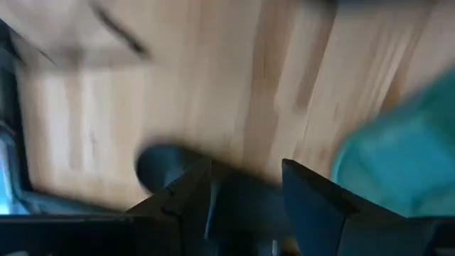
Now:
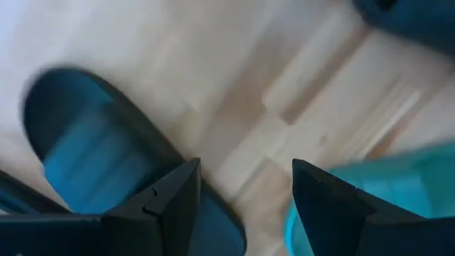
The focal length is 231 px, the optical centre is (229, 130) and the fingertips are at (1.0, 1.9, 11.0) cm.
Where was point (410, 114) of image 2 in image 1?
[407, 55]
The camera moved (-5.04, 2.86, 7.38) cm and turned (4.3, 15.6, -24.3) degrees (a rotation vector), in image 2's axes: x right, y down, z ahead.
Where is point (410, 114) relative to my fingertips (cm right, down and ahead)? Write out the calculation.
Same point in image 1: (407, 55)
Lens distortion: small
Corrected for the turn = (407, 55) rotated by (-4.3, -15.6, 24.3) degrees = (331, 138)
Parallax in x = 331 - 410 = -79 px
Pixels from centre = 331 - 229 = 102 px
Depth = (focal length · move right - pixels from centre · move ahead) / parallax = (231 · (-5.04) - 102 · 7.38) / (-79) = (-1164.24 - 752.76) / (-79) = -1917 / (-79) = 24.3 cm
Right of the camera ≈ 19.3 cm
Down from the camera ≈ -1.7 cm
From the fingertips = (right, down, depth) - fingertips = (19.3, -1.7, 24.3) - (1.0, 1.9, 11.0) = (18.3, -3.6, 13.3) cm
Between the fingers? no
